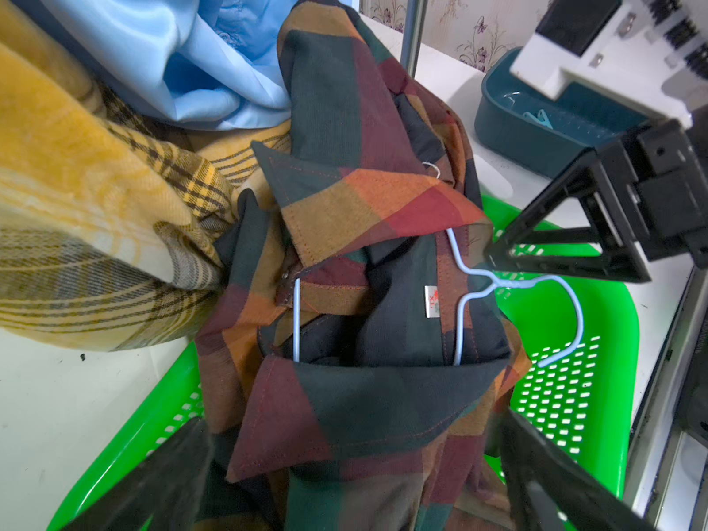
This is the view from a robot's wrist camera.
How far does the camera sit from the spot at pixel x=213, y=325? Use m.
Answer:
Estimated at 0.163 metres.
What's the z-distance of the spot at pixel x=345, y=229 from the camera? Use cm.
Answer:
Looks like 15.7 centimetres.
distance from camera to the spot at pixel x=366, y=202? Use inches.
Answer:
I'd estimate 6.5 inches.
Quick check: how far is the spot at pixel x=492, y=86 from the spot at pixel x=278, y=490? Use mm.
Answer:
I'd say 502 millimetres.
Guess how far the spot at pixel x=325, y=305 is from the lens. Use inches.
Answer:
That's 6.6 inches.
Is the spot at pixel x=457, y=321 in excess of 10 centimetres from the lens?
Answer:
yes
